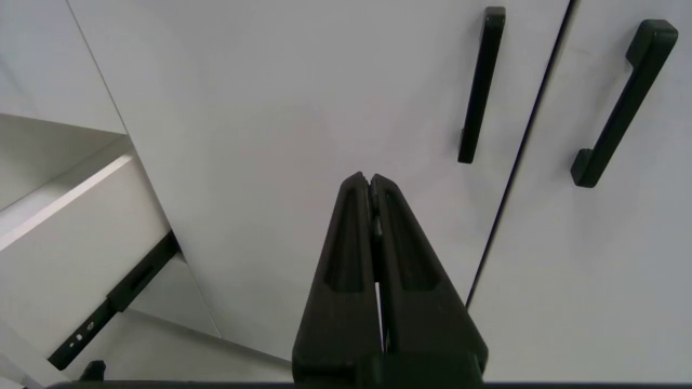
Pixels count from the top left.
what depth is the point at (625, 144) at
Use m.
0.245 meters
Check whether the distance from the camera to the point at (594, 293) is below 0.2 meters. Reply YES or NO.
NO
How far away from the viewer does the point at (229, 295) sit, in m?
0.538 meters
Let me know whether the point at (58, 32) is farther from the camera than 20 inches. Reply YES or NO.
NO
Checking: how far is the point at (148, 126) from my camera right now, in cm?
37.0 centimeters
